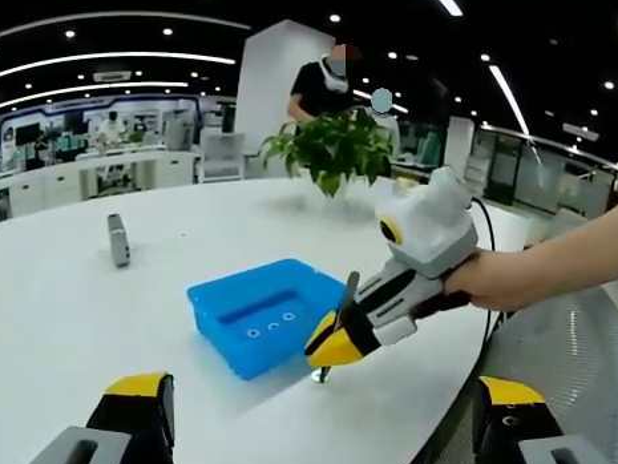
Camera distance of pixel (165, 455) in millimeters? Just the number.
57

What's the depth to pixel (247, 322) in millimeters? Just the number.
329

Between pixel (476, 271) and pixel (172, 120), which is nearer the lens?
pixel (476, 271)

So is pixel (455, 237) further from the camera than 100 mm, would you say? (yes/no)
Yes.

